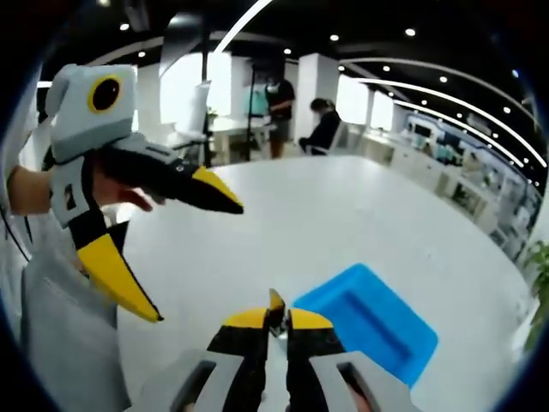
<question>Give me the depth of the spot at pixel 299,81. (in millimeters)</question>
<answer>2992</answer>
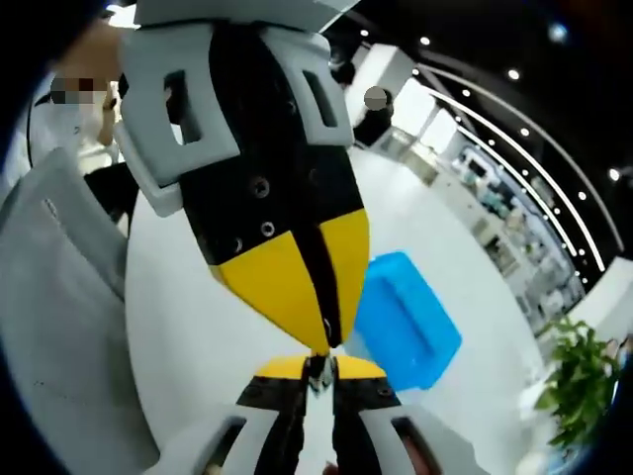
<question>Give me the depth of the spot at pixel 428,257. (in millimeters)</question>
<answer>434</answer>
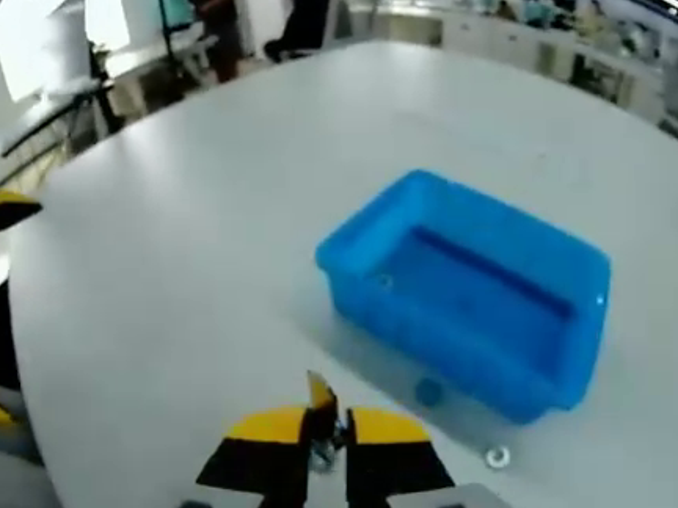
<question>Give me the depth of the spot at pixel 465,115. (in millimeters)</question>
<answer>454</answer>
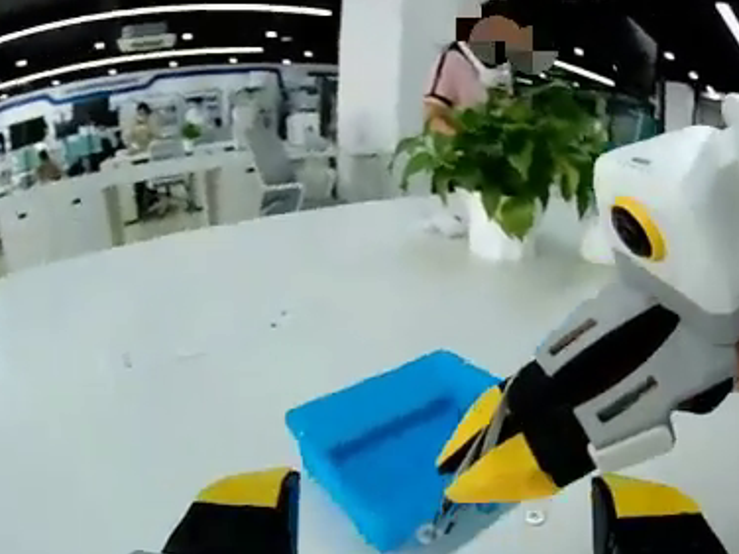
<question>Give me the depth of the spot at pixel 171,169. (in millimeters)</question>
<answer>2458</answer>
